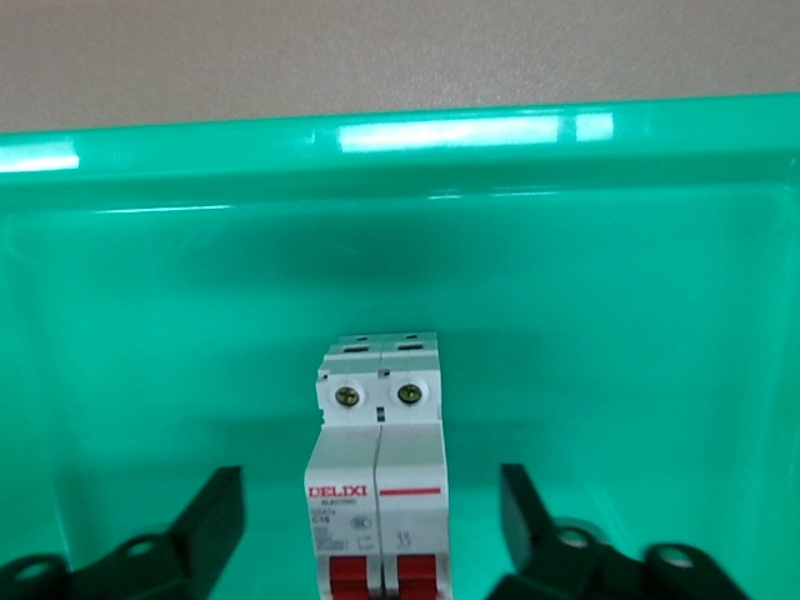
<question>The camera is staying still. Which way should the green tray near <595, 255> move so it's centred from side to side in the photo?</question>
<answer>left</answer>
<question>Moving the breaker toward the green tray near <595, 255>: up or down, as seen in the picture?</question>
<answer>up</answer>
<question>Someone wants to drag the green tray near <595, 255> to the breaker. Do they drag it right or left in the picture?</question>
<answer>left</answer>
